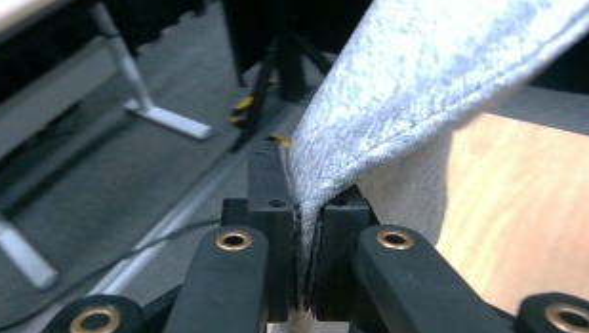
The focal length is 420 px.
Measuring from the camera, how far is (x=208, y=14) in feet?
8.030

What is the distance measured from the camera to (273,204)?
0.088 meters

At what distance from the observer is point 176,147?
162.1 cm

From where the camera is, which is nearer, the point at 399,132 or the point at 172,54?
the point at 399,132

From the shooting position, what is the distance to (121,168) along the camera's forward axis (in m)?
1.584

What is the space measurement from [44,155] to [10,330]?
824 millimetres

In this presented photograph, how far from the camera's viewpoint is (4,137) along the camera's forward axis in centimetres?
131.9

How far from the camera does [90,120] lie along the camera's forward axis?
1.850 meters

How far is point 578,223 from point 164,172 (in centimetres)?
134.6

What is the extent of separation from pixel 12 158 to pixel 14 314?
2.746 ft

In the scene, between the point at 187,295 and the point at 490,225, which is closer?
the point at 187,295

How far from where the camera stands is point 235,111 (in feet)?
5.524

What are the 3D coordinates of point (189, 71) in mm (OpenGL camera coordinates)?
(-518, 468, -2019)

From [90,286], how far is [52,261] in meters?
0.203

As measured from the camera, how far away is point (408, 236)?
0.078 m

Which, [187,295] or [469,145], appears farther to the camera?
[469,145]

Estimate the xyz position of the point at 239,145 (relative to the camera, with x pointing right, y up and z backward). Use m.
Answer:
(-0.212, 0.078, -1.561)
